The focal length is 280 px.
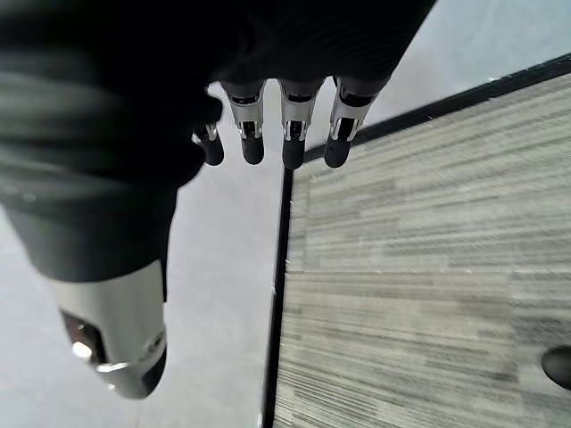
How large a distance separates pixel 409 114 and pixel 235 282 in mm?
618

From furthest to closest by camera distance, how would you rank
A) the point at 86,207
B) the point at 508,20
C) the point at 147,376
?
1. the point at 508,20
2. the point at 147,376
3. the point at 86,207

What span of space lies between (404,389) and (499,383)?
18.5 centimetres

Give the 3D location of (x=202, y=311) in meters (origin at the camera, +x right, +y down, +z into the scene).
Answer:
(-0.168, 0.208, 0.692)

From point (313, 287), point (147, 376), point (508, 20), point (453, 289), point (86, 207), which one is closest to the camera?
point (86, 207)

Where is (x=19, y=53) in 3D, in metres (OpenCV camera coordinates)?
(-0.041, -0.028, 0.046)

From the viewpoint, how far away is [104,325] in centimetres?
7.5

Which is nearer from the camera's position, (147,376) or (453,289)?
(147,376)

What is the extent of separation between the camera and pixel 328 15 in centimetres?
6.5

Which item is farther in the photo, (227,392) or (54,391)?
(227,392)

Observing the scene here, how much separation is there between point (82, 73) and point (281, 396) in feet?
3.18

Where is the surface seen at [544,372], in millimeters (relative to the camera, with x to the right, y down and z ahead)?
(489, 260, 494)

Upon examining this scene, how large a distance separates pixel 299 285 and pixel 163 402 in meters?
0.46

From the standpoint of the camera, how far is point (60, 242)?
6.3 centimetres

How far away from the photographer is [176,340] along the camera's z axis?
2.100ft

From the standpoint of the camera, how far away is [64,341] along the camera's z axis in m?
0.51

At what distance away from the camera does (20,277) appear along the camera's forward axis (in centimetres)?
47.0

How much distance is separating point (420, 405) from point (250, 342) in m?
0.42

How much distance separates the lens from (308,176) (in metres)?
0.94

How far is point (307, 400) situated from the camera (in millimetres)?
798

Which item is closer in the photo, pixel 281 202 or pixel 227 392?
pixel 227 392

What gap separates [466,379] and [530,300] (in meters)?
0.20

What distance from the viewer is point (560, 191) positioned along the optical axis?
0.53 m
